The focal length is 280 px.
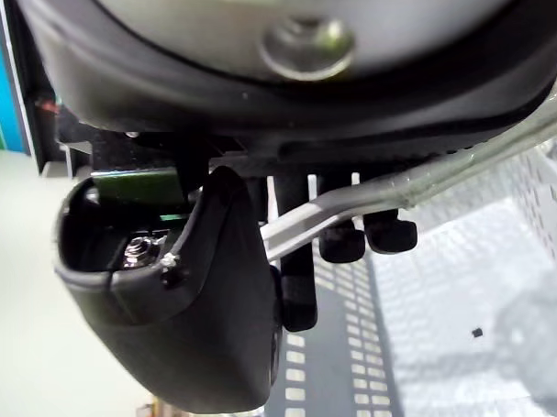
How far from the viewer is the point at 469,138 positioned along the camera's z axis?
0.06 m

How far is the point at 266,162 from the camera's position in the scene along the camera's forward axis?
0.236 ft

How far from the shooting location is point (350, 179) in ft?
0.37

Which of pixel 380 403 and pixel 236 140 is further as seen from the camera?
pixel 380 403

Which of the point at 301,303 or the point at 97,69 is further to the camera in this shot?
the point at 301,303

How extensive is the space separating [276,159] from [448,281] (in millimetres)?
312

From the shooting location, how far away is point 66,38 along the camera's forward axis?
41 millimetres

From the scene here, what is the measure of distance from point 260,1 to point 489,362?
33.0 cm

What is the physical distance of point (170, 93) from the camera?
0.150 feet

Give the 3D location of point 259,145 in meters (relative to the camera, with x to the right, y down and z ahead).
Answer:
(-0.004, -0.014, 0.059)

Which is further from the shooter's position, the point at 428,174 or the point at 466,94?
the point at 428,174

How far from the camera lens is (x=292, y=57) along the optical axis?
0.04 m

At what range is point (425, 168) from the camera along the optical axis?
8.5 centimetres

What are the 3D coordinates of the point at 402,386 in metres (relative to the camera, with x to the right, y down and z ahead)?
(0.128, 0.183, 0.281)

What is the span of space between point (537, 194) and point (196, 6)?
0.996 ft

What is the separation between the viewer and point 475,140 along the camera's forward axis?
0.210 ft

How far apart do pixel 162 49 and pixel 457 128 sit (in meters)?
0.06
